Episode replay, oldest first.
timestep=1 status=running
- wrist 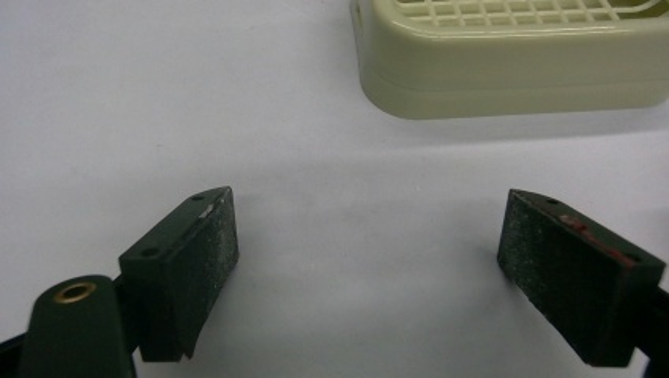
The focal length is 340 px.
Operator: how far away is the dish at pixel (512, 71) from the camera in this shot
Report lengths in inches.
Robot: 4.4 in.
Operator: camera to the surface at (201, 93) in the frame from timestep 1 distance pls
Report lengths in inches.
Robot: 5.2 in.
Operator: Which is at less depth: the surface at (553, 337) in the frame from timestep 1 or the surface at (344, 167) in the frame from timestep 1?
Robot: The surface at (553, 337) in the frame from timestep 1.
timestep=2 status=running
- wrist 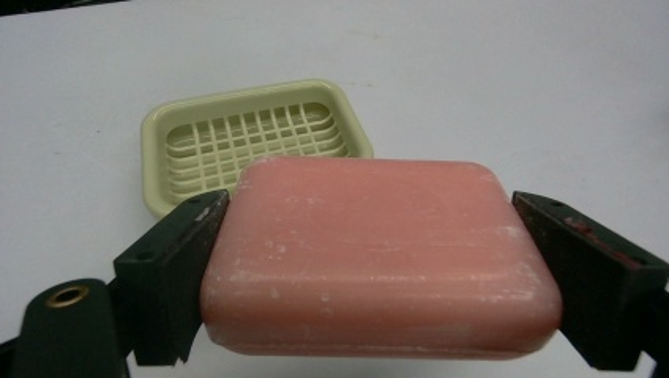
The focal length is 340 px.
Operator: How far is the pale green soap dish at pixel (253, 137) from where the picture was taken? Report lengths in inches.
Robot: 8.4 in.
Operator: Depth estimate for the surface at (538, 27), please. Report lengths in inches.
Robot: 13.5 in.
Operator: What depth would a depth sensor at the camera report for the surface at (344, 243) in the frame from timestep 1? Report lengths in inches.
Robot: 4.1 in.
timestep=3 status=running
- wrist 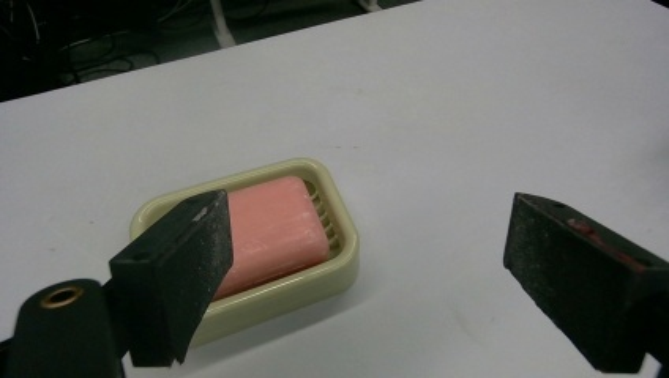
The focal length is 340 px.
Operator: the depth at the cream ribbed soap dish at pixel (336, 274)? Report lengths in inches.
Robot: 7.4 in.
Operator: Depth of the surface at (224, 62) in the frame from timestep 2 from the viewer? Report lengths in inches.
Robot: 10.9 in.
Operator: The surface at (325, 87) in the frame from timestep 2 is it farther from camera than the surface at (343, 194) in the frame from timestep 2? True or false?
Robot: True.
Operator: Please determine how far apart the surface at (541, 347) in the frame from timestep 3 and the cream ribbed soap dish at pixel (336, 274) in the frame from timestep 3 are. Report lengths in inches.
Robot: 4.8 in.
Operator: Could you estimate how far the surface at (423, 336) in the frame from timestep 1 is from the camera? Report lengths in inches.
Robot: 3.6 in.
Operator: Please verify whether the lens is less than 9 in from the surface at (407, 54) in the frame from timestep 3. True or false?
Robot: False.
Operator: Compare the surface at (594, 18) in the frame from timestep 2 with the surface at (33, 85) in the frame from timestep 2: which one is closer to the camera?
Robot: The surface at (33, 85) in the frame from timestep 2.
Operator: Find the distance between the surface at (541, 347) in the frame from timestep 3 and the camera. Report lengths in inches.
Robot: 7.5 in.
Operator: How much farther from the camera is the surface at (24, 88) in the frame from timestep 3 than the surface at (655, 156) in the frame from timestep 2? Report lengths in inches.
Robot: 32.4 in.
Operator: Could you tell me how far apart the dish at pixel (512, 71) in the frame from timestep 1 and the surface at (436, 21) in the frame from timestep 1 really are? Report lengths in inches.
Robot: 1.4 in.
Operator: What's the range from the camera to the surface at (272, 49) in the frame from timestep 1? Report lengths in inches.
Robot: 5.7 in.
